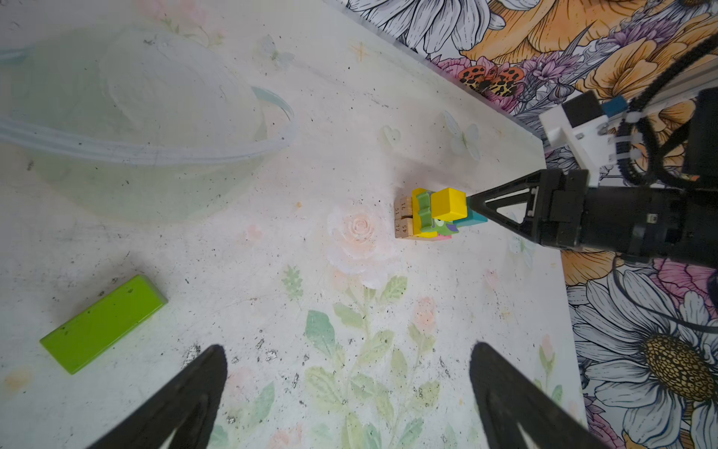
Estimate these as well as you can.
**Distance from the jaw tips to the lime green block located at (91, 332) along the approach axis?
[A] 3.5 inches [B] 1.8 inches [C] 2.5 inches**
[C] 2.5 inches

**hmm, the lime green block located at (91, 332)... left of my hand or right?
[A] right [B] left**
[B] left

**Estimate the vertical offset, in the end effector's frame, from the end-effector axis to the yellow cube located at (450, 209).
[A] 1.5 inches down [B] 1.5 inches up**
[A] 1.5 inches down

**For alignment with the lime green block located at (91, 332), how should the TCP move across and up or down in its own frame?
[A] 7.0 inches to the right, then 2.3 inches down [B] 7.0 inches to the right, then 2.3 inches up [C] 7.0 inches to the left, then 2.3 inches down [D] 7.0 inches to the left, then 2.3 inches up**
[C] 7.0 inches to the left, then 2.3 inches down

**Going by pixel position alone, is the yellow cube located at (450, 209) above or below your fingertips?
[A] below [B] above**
[B] above

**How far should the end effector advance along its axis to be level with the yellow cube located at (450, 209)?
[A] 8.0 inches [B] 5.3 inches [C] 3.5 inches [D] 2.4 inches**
[A] 8.0 inches

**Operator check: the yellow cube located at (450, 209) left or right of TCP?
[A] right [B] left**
[A] right

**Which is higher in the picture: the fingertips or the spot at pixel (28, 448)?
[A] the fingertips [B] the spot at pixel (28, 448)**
[A] the fingertips

